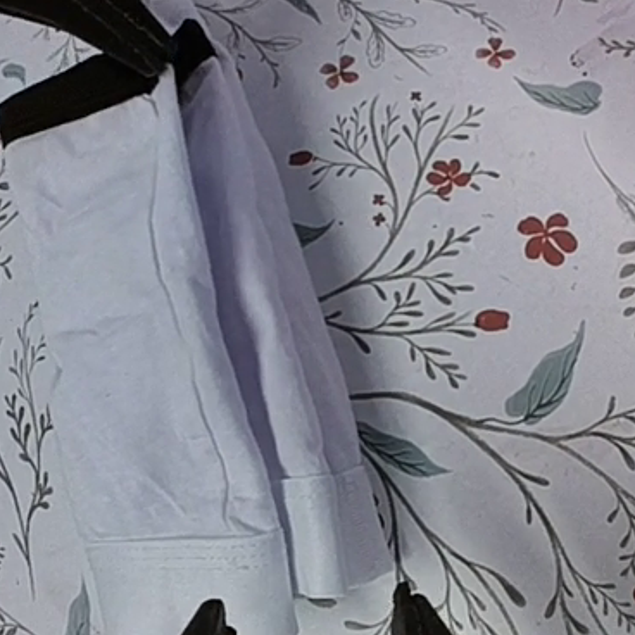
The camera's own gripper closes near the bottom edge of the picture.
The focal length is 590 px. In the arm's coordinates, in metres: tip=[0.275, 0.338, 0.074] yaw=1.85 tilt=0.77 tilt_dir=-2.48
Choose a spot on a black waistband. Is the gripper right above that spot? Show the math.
Black waistband: at (97, 83)
Where the gripper would land: (384, 571)
Gap right in the picture ≈ -0.071 m
Gap up in the picture ≈ 0.142 m
Picture right, in the arm's axes = (cos(yaw), sin(yaw)) = (cos(1.85), sin(1.85)) = (-0.276, 0.961)
Picture up, in the arm's axes = (-sin(yaw), cos(yaw)) = (-0.961, -0.276)
Move = gap right × picture right + gap up × picture up = -0.071 × (-0.276, 0.961) + 0.142 × (-0.961, -0.276) = (-0.117, -0.107) m
New position = tip + move = (0.275, 0.338) + (-0.117, -0.107) = (0.158, 0.231) m
Length of the move = √((-0.117)² + (-0.107)²) = 0.159 m
Lined up (within 0.02 m)? 0.159 ≥ 0.02, so no
